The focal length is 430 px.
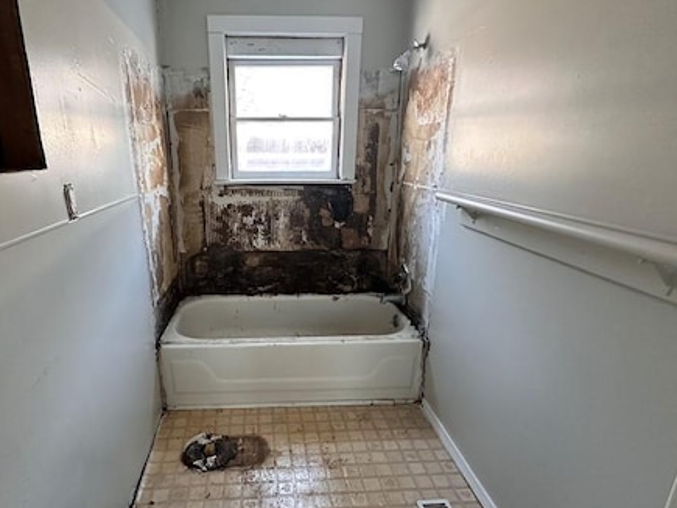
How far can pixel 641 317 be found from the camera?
3.56ft

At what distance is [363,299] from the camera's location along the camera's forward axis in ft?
9.56

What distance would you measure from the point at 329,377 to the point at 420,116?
156cm

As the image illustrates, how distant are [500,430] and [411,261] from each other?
3.88 feet

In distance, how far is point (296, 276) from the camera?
3.03m

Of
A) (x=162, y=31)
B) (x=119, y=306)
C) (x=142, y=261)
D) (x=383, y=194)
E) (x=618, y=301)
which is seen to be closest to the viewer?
(x=618, y=301)

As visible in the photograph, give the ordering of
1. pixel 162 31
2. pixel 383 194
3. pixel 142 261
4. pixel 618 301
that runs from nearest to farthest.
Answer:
pixel 618 301 < pixel 142 261 < pixel 162 31 < pixel 383 194

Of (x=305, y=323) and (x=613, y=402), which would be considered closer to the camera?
(x=613, y=402)

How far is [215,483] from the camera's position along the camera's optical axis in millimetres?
1750

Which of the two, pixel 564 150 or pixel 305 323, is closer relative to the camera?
pixel 564 150

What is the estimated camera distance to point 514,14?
1.61 metres

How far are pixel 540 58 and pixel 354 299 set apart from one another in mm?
1800

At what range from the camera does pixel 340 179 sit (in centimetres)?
293

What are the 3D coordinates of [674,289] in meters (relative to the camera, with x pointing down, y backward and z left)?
(0.08, -1.00, -0.69)

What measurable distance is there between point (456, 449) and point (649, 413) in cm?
112

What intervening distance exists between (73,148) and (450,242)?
1630 mm

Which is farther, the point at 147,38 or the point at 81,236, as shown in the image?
the point at 147,38

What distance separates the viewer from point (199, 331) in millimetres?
2757

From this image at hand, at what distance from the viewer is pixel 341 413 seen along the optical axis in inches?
92.0

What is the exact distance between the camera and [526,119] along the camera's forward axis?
5.02ft

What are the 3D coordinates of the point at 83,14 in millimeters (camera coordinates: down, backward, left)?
(-761, -1292, 818)

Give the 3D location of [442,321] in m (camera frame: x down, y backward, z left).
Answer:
(0.35, -2.23, -0.50)

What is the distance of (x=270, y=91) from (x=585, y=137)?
81.0 inches
